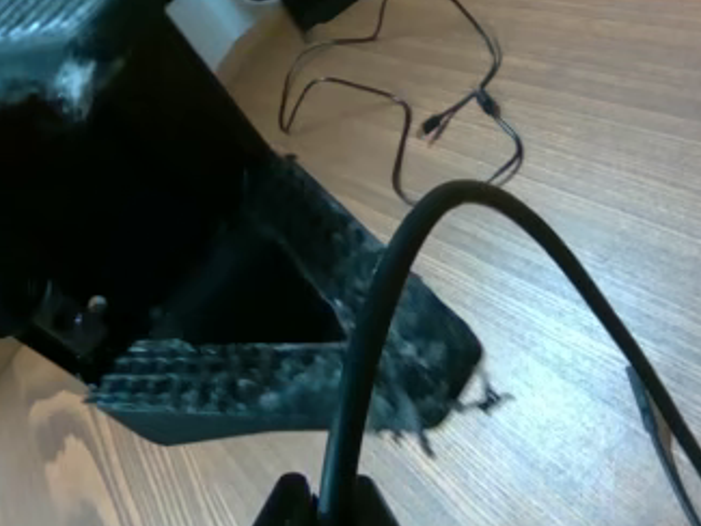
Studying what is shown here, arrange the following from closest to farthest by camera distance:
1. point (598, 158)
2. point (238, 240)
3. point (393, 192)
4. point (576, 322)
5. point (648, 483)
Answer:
point (238, 240), point (648, 483), point (576, 322), point (598, 158), point (393, 192)

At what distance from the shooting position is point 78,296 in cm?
13.6

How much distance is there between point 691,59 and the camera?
1.514 feet

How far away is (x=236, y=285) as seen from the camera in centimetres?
14.0

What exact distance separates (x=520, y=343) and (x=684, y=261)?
104mm

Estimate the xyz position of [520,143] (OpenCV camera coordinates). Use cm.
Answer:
(12.4, -8.8, 51.4)

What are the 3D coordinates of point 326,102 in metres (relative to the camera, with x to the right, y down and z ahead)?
(-0.024, -0.159, 0.691)

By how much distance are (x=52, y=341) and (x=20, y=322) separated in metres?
0.012

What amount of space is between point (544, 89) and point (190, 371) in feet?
1.500

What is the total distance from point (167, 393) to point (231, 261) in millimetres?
29

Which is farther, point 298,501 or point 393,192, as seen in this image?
point 393,192

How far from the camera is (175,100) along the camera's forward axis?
0.439 ft

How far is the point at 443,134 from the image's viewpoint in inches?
22.44

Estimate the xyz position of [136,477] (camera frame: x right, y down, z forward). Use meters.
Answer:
(-0.180, 0.181, 0.587)

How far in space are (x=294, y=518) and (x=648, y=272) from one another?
0.377 m

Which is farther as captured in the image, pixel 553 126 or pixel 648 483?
pixel 553 126

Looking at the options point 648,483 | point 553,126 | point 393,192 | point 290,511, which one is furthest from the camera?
point 393,192

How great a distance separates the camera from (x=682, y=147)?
435mm

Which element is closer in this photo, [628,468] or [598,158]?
[628,468]

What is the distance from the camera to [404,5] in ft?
2.272

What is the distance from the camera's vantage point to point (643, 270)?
1.346 feet

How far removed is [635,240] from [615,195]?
3.8 cm

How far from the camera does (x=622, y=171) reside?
0.452 m
